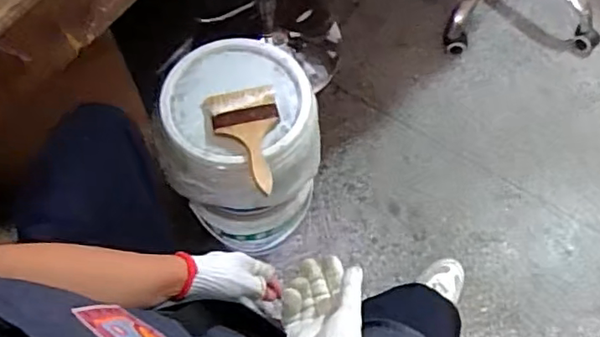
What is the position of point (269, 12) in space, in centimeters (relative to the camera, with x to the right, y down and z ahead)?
(-7.9, -40.4, 154.2)

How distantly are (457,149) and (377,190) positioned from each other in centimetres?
22.5

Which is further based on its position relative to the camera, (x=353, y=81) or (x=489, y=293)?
(x=353, y=81)

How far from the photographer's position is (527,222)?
4.475ft

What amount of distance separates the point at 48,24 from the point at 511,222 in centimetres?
105.9

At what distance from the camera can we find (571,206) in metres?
1.38

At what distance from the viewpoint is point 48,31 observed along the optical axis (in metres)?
0.76

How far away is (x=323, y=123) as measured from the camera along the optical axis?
1476 mm

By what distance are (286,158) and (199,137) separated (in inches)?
5.54

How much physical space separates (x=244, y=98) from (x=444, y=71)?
30.20 inches

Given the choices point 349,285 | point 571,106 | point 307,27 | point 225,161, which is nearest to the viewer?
point 349,285

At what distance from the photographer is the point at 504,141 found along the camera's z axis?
57.62 inches

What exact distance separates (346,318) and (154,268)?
0.21m

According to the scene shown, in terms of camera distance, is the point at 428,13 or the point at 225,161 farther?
the point at 428,13

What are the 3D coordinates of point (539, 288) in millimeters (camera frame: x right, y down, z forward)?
(524, 264, 1302)

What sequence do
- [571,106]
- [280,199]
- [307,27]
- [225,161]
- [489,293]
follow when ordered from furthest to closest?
[307,27], [571,106], [489,293], [280,199], [225,161]

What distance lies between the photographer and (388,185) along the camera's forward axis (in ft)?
4.65

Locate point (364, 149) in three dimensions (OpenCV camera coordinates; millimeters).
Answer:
(159, -46, 1458)

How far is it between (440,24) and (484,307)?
742mm

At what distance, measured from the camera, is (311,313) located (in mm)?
665

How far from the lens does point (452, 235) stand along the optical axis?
53.23 inches

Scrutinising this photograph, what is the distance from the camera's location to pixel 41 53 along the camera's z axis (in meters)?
0.78

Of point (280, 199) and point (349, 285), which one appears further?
point (280, 199)
